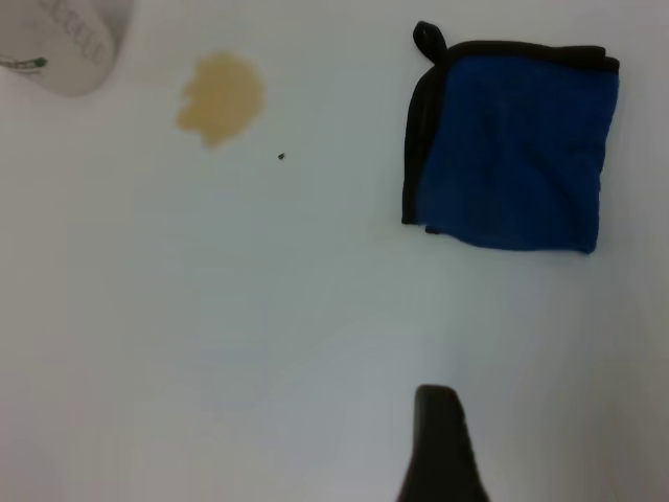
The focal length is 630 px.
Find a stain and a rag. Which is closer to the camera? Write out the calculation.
Stain: pixel (220, 96), depth ≈ 40.5 cm
Rag: pixel (518, 145), depth ≈ 35.8 cm
Depths: 35.8 < 40.5
Closer: rag
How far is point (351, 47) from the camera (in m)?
0.40
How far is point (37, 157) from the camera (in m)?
0.41
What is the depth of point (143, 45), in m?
0.42
